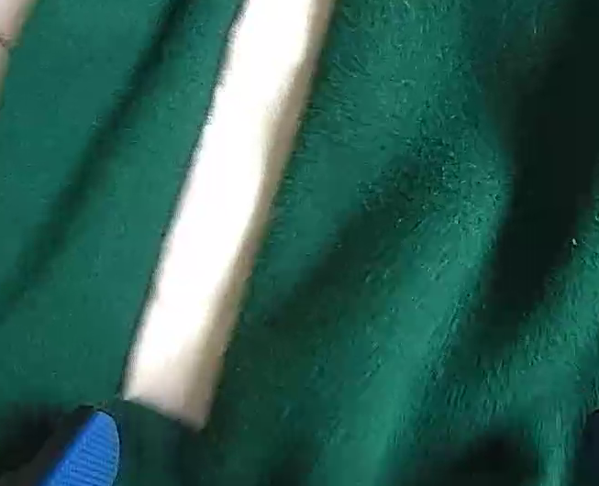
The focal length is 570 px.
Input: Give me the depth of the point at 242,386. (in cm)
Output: Around 11.1cm.
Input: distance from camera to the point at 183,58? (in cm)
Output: I'd estimate 11.9cm.
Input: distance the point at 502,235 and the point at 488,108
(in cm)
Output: The distance is about 2.6cm.
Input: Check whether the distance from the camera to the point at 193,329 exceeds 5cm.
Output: Yes
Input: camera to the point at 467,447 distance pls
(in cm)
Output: Maybe 10.3cm.
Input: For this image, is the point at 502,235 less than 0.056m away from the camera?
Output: No
